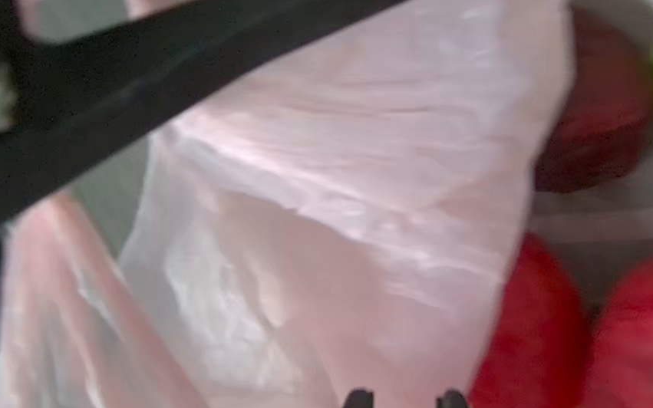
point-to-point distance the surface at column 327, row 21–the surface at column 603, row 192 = 12.5 cm
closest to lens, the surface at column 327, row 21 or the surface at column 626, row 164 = the surface at column 327, row 21
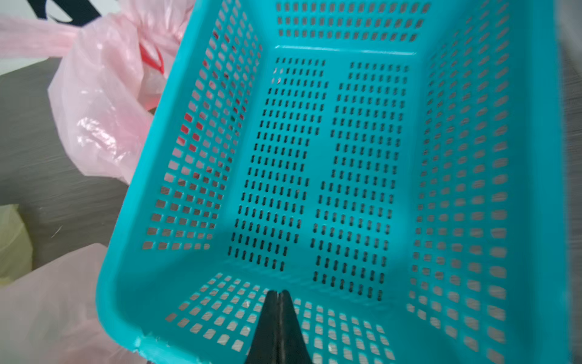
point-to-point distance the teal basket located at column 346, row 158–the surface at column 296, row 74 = 12.5 cm
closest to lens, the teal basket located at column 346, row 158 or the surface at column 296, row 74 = the teal basket located at column 346, row 158
